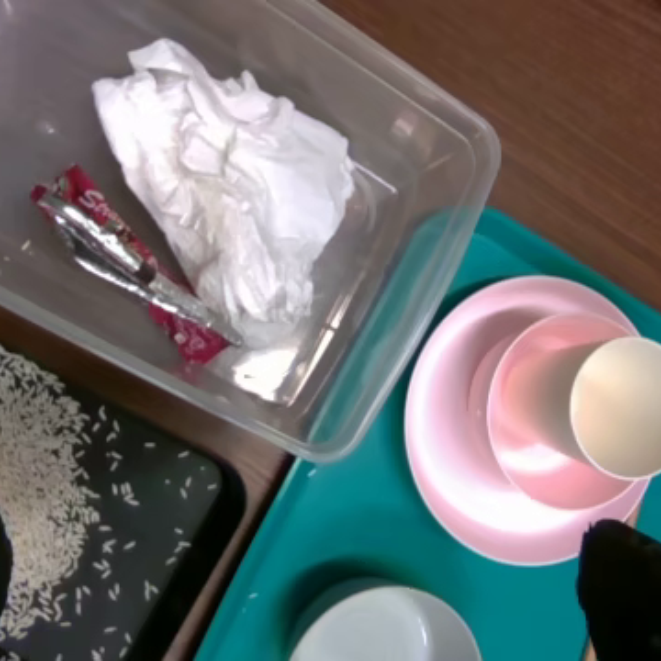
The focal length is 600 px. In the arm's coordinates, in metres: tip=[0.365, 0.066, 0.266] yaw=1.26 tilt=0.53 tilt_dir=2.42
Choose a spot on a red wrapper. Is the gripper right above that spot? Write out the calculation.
Red wrapper: at (199, 342)
Going straight down, the gripper lands at: (208, 416)
Gap right in the image ≈ 0.000 m
Gap up in the image ≈ 0.034 m
Image right, in the arm's axes = (cos(yaw), sin(yaw)) = (cos(1.26), sin(1.26)) = (0.306, 0.952)
Image up, in the arm's axes = (-sin(yaw), cos(yaw)) = (-0.952, 0.306)
Move = gap right · image right + gap up · image up = 0.000 · (0.306, 0.952) + 0.034 · (-0.952, 0.306) = (-0.032, 0.010) m
New position = tip + move = (0.365, 0.066) + (-0.032, 0.010) = (0.333, 0.076) m
Length of the move = √((-0.032)² + 0.010²) = 0.034 m
Lined up (within 0.02 m)? 0.034 ≥ 0.02, so no
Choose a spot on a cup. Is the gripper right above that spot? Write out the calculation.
Cup: at (599, 397)
Going straight down, the gripper lands at: (208, 416)
Gap right in the image ≈ 0.213 m
Gap up in the image ≈ 0.004 m
Image right, in the arm's axes = (cos(yaw), sin(yaw)) = (cos(1.26), sin(1.26)) = (0.306, 0.952)
Image up, in the arm's axes = (-sin(yaw), cos(yaw)) = (-0.952, 0.306)
Move = gap right · image right + gap up · image up = 0.213 · (0.306, 0.952) + 0.004 · (-0.952, 0.306) = (0.061, 0.204) m
New position = tip + move = (0.365, 0.066) + (0.061, 0.204) = (0.426, 0.270) m
Length of the move = √(0.061² + 0.204²) = 0.213 m
Lined up (within 0.02 m)? 0.213 ≥ 0.02, so no
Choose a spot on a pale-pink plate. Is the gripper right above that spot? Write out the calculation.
Pale-pink plate: at (518, 531)
Going straight down, the gripper lands at: (208, 416)
Gap right in the image ≈ 0.211 m
Gap up in the image ≈ -0.090 m
Image right, in the arm's axes = (cos(yaw), sin(yaw)) = (cos(1.26), sin(1.26)) = (0.306, 0.952)
Image up, in the arm's axes = (-sin(yaw), cos(yaw)) = (-0.952, 0.306)
Move = gap right · image right + gap up · image up = 0.211 · (0.306, 0.952) + (-0.090) · (-0.952, 0.306) = (0.150, 0.173) m
New position = tip + move = (0.365, 0.066) + (0.150, 0.173) = (0.515, 0.239) m
Length of the move = √(0.150² + 0.173²) = 0.229 m
Lined up (within 0.02 m)? 0.229 ≥ 0.02, so no
